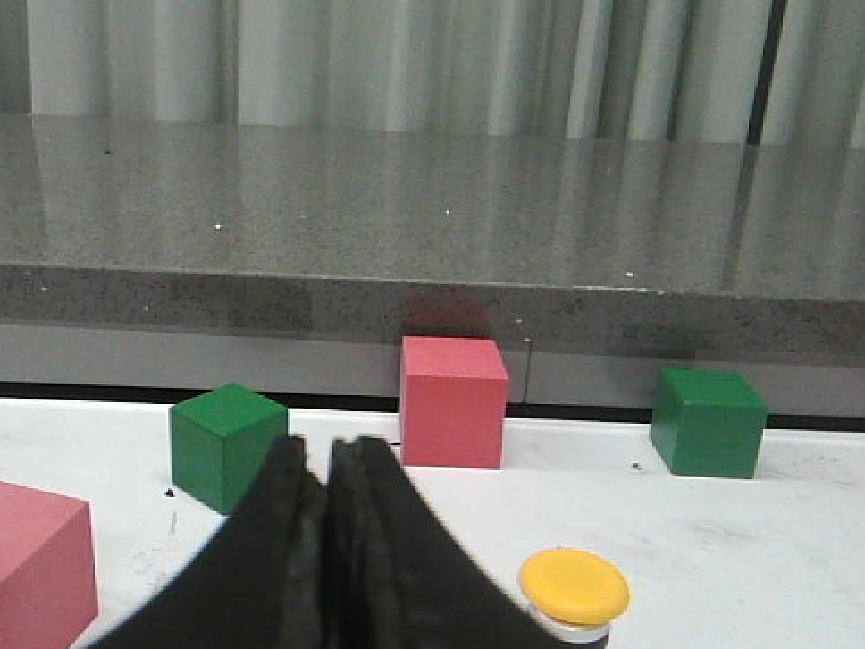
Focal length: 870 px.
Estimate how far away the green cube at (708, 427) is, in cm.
53.5
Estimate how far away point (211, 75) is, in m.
1.175
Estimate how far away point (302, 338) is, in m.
0.583
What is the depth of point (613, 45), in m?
1.142
